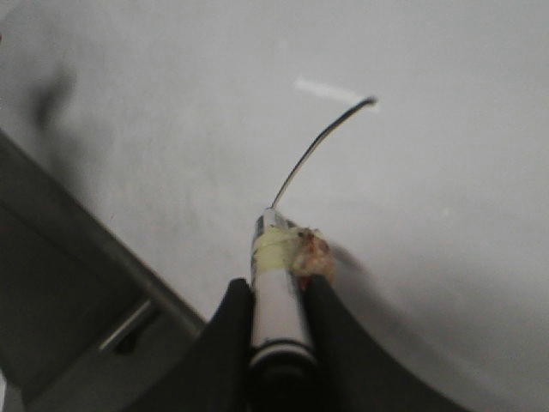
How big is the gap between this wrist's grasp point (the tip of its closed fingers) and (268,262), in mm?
14

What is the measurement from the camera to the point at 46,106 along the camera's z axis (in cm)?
39.6

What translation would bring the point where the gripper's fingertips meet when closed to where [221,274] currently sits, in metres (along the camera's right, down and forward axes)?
(-0.033, 0.012, 0.123)

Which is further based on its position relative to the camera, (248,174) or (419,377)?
(248,174)

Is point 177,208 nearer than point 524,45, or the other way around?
point 524,45

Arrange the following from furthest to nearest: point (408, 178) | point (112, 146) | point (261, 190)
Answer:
point (112, 146) > point (261, 190) > point (408, 178)

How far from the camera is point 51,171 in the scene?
1.326ft

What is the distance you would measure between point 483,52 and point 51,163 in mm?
387

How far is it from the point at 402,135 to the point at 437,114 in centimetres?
1.5

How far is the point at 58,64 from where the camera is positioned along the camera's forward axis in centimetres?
37.2

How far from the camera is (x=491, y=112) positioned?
0.134 meters

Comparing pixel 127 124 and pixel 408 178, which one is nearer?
pixel 408 178

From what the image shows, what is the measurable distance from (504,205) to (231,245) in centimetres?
13.9

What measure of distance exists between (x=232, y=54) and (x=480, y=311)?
0.529 ft

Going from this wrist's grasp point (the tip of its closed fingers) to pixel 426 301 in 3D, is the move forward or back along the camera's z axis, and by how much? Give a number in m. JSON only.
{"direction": "forward", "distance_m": 0.038}

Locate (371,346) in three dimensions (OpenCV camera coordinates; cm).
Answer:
(1.8, 2.8, 8.0)

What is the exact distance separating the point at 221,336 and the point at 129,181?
24.3cm

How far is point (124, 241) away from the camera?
318mm

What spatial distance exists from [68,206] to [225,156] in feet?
0.726

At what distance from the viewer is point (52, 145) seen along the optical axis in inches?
15.55

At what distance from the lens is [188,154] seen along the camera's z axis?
0.249 m

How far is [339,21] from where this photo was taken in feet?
0.558

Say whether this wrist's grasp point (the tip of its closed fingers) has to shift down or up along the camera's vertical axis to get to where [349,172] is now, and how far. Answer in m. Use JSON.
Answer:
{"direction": "up", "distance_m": 0.042}

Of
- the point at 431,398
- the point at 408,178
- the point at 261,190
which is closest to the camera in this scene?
the point at 431,398

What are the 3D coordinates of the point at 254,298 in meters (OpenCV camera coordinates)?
(-0.006, 0.024, 0.101)

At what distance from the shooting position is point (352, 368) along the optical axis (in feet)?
0.235

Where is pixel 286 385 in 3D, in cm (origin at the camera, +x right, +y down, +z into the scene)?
(0.2, 3.4, 7.6)
